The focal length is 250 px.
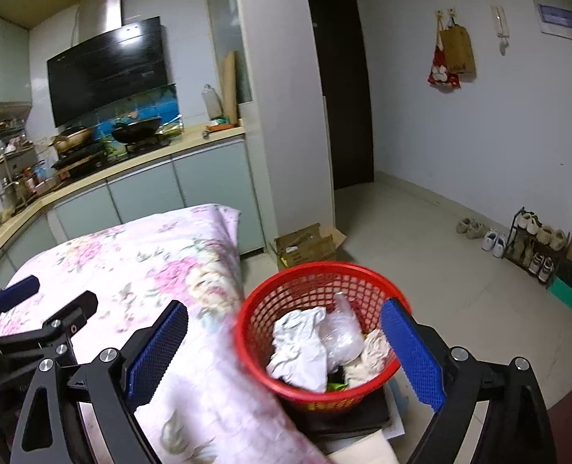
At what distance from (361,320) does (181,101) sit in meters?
1.70

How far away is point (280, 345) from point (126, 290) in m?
0.25

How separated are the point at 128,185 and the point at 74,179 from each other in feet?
1.27

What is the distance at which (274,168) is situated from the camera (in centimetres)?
107.3

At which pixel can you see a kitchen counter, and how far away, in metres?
(121,169), 1.025 metres

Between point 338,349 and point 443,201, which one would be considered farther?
point 443,201

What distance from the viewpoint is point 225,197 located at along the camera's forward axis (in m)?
1.32

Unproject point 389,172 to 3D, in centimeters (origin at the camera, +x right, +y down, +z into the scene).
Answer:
(99.2, -57.4, 224.9)

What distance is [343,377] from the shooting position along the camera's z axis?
0.29 meters

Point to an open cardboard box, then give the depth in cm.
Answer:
(307, 248), 113.2 cm

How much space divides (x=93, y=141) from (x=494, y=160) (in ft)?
8.32

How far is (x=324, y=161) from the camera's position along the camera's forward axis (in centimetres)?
115.0

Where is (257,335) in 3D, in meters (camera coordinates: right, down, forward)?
(-0.037, 0.133, 0.308)

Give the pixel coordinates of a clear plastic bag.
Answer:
(342,330)

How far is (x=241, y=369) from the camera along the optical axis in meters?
0.22

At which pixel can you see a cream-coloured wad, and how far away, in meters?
(371, 355), 0.282 meters

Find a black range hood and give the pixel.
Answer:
[105, 70]

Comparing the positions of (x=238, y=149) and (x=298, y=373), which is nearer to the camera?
(x=298, y=373)

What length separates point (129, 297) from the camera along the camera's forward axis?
31.8 centimetres

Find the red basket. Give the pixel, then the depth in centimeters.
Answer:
(319,334), 30.3 centimeters

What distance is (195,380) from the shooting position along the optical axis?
19.8 cm

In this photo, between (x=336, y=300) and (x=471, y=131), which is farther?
(x=471, y=131)

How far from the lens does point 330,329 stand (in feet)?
1.03
